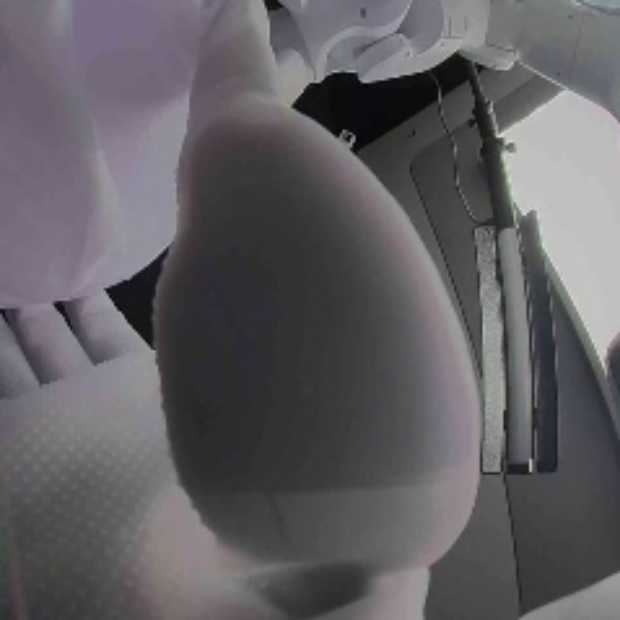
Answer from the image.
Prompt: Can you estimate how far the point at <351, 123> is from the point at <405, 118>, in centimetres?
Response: 46 centimetres

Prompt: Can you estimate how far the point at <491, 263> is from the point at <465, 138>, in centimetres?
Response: 192 centimetres

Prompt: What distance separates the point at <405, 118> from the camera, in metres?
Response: 2.71 metres

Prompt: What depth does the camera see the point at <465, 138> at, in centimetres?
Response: 223 centimetres

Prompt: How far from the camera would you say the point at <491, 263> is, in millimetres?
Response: 642 millimetres

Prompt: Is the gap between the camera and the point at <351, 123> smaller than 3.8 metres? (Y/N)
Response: Y

